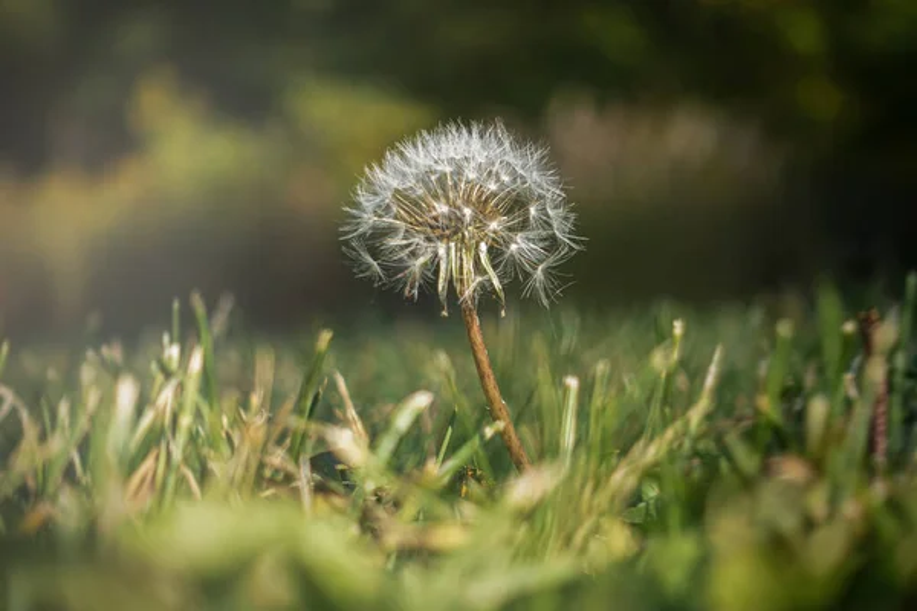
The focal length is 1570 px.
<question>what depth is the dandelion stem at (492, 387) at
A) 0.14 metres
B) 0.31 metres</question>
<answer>B)</answer>
